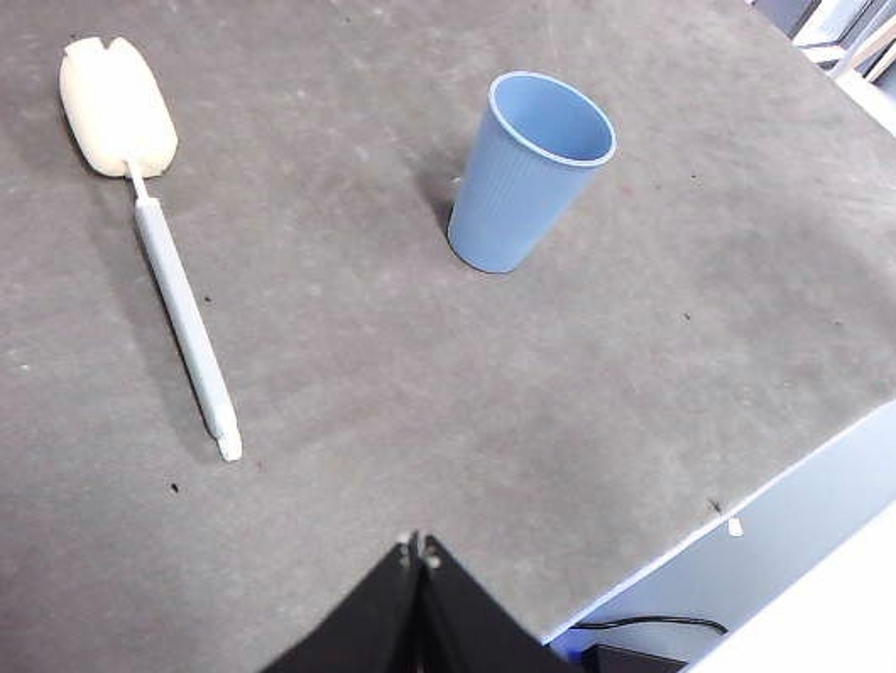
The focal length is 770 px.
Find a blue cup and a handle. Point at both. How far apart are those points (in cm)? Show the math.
Blue cup: at (528, 156), depth ≈ 43.4 cm
Handle: at (193, 339), depth ≈ 39.5 cm
Offset across the image ≈ 20.7 cm
Depth offset = 43.4 - 39.5 = 3.9 cm
Total distance = √(offset across the image² + depth offset²) = √(20.7² + 3.9²) = 21.1 cm
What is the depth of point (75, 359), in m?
0.39
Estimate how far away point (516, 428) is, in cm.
45.9
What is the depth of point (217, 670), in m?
0.33
